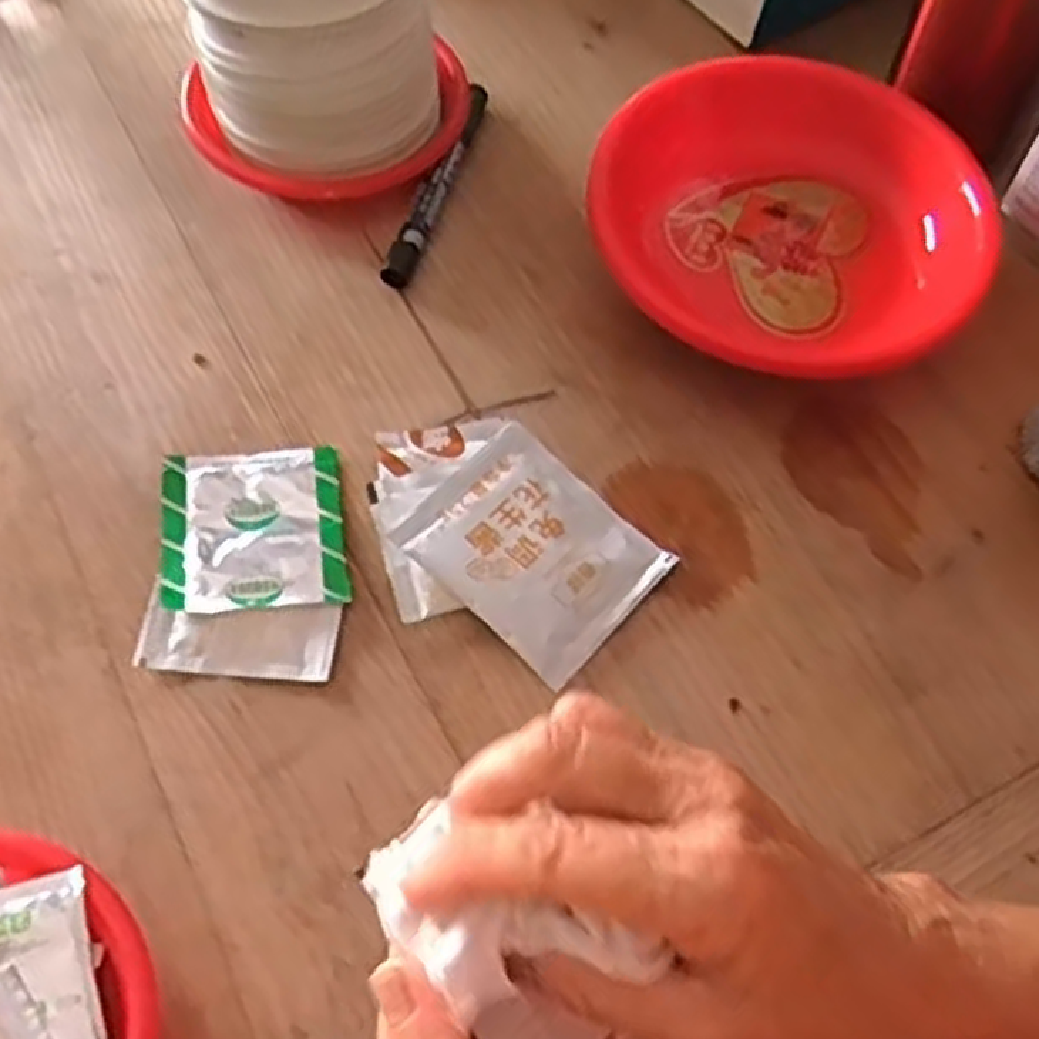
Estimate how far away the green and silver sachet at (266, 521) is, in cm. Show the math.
Opposite edges: (160, 531), (345, 531)
True span across the line of sight ≈ 7.8 cm
Apparent span = 345 − 160 = 185 px
Focal length ≈ 1070 px
Depth = focal length × true span ÷ apparent span = 1070 × 7.8 ÷ 185 = 45.1 cm
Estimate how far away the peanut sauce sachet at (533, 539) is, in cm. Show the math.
Opposite edges: (452, 471), (617, 627)
True span across the line of sight ≈ 9.6 cm
Apparent span = √((617 − 452)² + (627 − 471)²) = 227 px
Depth = focal length × true span ÷ apparent span = 1070 × 9.6 ÷ 227 = 45.3 cm
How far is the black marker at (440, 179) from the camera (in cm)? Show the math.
Opposite edges: (483, 87), (390, 286)
True span across the line of sight ≈ 11.2 cm
Apparent span = √((483 − 390)² + (286 − 87)²) = 220 px
Depth = focal length × true span ÷ apparent span = 1070 × 11.2 ÷ 220 = 54.5 cm
